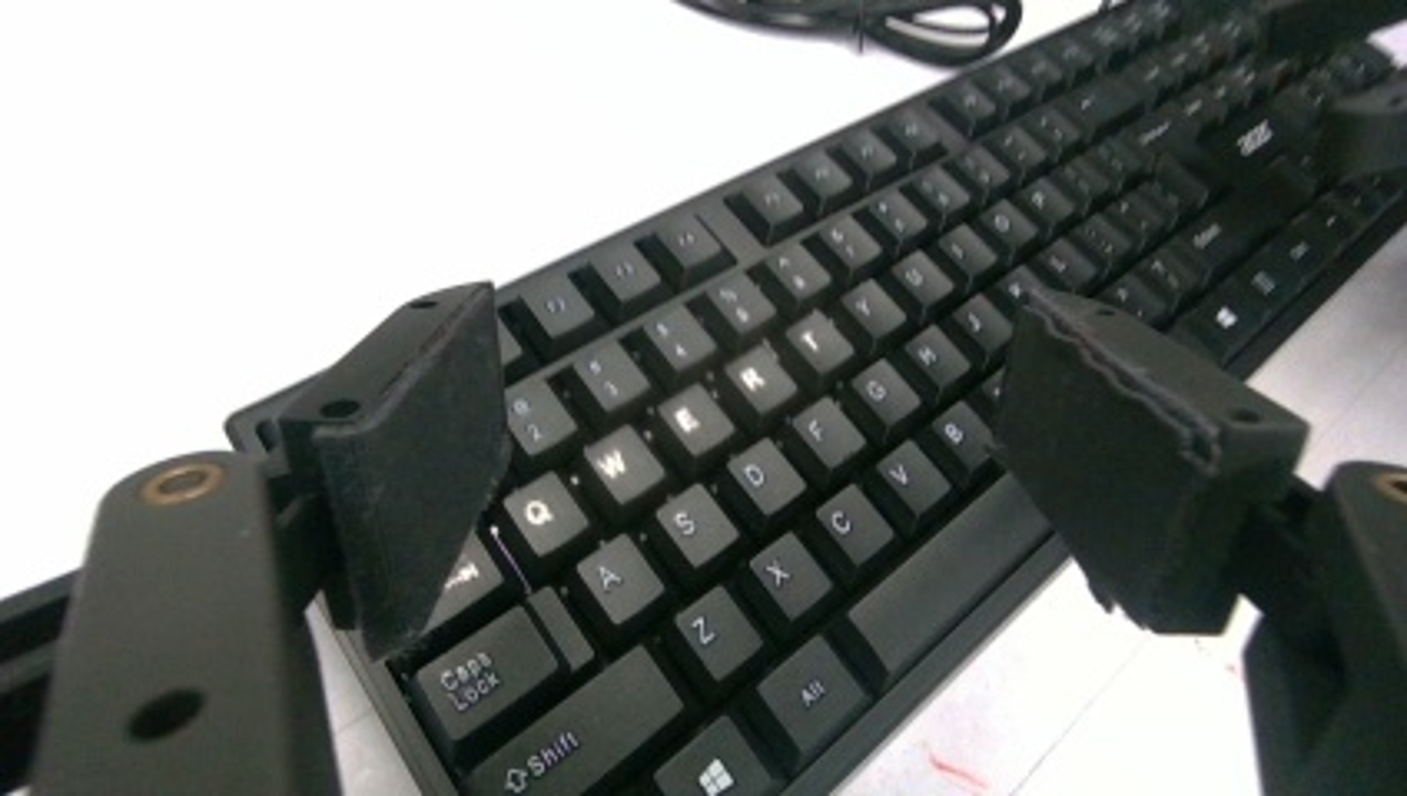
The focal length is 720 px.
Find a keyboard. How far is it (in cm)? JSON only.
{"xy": [758, 542], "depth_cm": 15.1}
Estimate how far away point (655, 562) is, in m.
0.144
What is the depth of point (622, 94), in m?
0.235
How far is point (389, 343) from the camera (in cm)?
8.6
